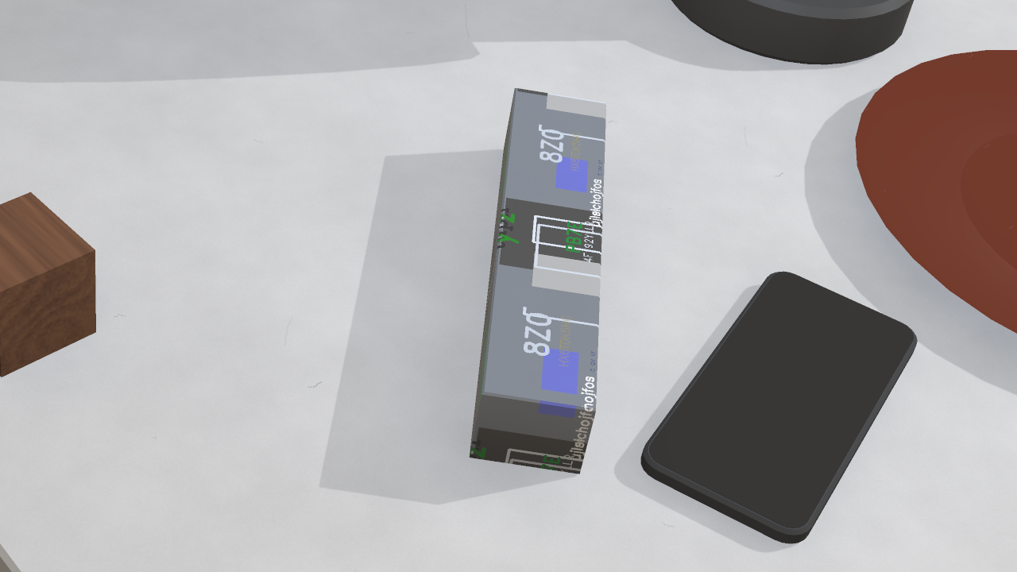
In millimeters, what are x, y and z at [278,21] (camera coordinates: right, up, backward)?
(-116, 133, -864)

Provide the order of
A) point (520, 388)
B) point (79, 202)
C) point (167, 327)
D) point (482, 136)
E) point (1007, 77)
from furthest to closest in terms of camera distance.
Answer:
point (1007, 77) → point (482, 136) → point (79, 202) → point (167, 327) → point (520, 388)

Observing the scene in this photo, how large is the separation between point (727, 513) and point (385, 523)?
0.130 meters

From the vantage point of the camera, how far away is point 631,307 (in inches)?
29.05

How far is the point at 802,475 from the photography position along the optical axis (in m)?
0.665

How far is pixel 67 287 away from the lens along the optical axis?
25.64 inches

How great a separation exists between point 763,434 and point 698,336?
66mm

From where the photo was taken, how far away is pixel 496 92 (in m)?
0.846

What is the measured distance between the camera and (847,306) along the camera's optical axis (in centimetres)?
74.8

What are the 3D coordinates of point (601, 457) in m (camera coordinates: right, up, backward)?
(0.036, -0.067, -0.668)

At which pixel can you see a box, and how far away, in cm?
[543,287], 68.4 cm

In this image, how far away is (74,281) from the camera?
0.652 metres

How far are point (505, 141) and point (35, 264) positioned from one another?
0.244 meters

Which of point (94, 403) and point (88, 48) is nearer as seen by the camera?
point (94, 403)

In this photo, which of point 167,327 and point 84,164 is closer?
point 167,327

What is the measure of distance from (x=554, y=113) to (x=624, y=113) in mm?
81

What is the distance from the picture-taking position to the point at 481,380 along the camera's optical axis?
658mm

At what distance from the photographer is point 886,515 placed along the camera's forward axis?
0.667 m
